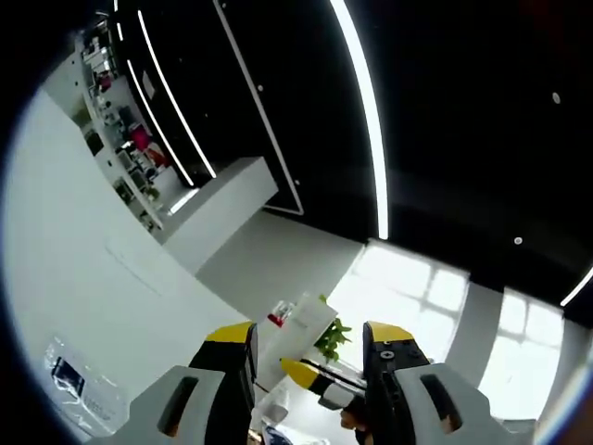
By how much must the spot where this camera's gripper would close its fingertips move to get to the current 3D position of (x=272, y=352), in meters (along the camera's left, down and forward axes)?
(0.040, 0.103, 0.093)

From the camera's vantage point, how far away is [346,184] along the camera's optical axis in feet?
8.37

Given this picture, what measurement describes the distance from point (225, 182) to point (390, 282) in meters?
2.78

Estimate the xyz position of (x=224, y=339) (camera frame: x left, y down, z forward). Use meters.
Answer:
(0.040, 0.052, 0.080)

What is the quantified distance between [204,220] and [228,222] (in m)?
0.42

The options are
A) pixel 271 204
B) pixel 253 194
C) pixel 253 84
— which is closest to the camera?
pixel 253 84

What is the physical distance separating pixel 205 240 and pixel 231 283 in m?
0.80

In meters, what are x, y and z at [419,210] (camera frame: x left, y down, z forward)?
(-1.439, -0.283, 2.184)

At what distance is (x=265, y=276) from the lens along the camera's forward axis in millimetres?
2873

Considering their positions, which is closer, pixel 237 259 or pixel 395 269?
pixel 395 269

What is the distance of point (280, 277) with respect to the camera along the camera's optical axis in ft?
9.24

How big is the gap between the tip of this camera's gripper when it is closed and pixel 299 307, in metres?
0.13

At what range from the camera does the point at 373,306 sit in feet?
7.43

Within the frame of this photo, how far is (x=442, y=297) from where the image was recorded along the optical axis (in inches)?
81.03

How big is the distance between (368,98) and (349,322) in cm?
239.2

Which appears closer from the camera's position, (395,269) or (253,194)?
(395,269)

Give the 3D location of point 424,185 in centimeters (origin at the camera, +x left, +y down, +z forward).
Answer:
(-136.4, -54.3, 190.7)

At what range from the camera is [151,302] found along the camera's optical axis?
0.730 ft

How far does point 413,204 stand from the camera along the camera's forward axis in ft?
7.14

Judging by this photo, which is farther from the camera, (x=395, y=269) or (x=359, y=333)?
(x=395, y=269)

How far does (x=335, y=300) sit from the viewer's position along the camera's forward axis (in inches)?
96.14

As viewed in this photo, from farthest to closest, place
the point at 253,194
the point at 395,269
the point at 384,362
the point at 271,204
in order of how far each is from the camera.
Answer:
the point at 271,204, the point at 253,194, the point at 395,269, the point at 384,362

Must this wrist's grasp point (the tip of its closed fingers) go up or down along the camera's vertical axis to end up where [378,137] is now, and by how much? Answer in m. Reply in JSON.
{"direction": "up", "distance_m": 0.905}

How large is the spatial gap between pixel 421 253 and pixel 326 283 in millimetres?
1503

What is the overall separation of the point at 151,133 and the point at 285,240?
428.6cm

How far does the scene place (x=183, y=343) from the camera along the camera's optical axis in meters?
0.21

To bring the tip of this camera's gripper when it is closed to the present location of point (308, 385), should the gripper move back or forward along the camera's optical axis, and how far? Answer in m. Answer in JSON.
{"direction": "forward", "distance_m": 0.053}
